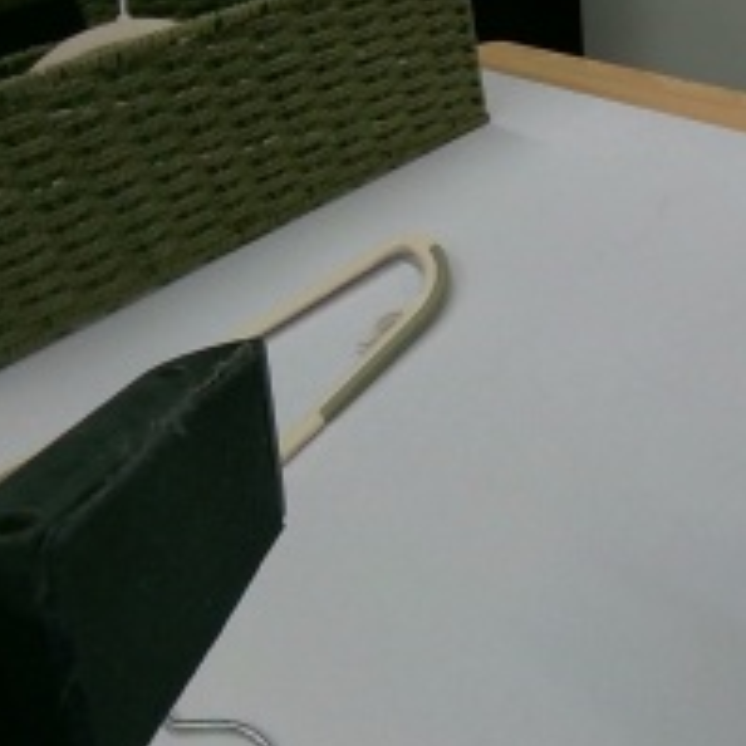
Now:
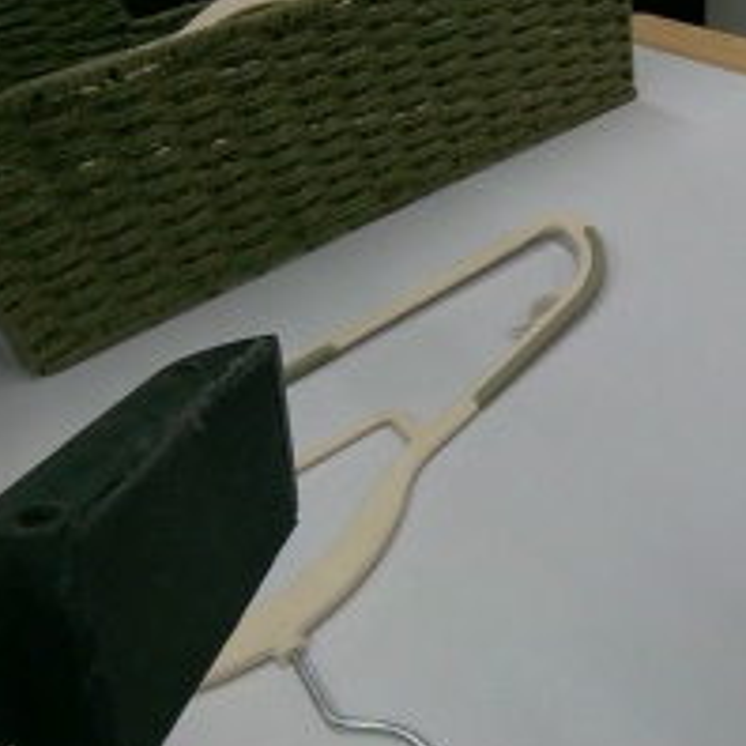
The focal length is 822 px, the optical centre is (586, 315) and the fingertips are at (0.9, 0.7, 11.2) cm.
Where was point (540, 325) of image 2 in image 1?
[385, 340]
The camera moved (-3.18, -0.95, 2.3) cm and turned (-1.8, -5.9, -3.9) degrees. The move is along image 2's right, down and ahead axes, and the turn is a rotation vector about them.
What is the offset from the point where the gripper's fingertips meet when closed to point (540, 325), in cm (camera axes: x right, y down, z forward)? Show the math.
Same point in image 1: (385, 340)
Lens distortion: small
Corrected for the turn = (385, 340) rotated by (1.8, 5.9, 3.9) degrees = (472, 303)
Parallax in x = 472 − 540 = -68 px
Pixels from centre = 472 − 586 = -114 px
Depth = (focal length × move right − pixels from centre × move ahead) / parallax = (822 × (-3.18) − (-114) × 2.3) / (-68) = (-2613.96 − (-262.2)) / (-68) = -2351.76 / (-68) = 34.6 cm
Right of the camera = (x − centre x) × depth / focal length = (540 − 586) × 34.6 / 822 = -1.9 cm
Down from the camera = (y − centre y) × depth / focal length = (325 − 315) × 34.6 / 822 = 0.4 cm
Offset = (right, down, depth) − fingertips = (-1.9, 0.4, 34.6) − (0.9, 0.7, 11.2) = (-2.8, -0.3, 23.4) cm
Is that point where the fingertips would close? no
